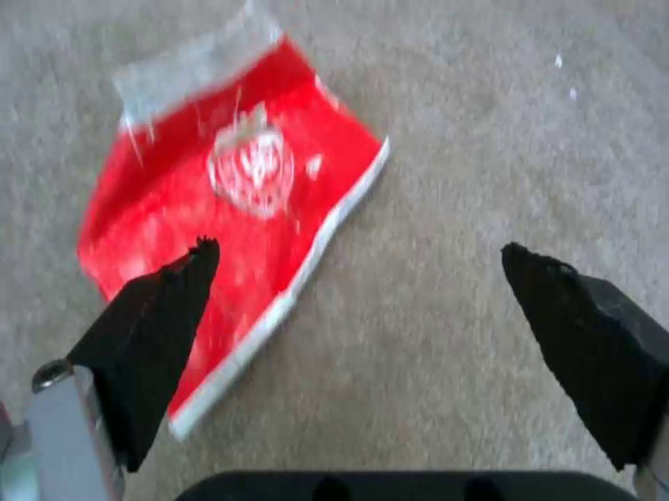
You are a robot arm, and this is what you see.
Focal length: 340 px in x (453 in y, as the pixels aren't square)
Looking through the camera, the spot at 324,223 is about 18.2 cm away.
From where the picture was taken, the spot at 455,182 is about 24.5 cm away.
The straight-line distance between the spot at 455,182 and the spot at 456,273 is 5.7 cm.
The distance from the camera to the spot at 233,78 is 16.4 cm.
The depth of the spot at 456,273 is 21.5 cm.
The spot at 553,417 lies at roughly 19.4 cm from the camera.
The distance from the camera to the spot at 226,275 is 15.5 cm.
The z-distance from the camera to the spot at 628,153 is 30.3 cm.
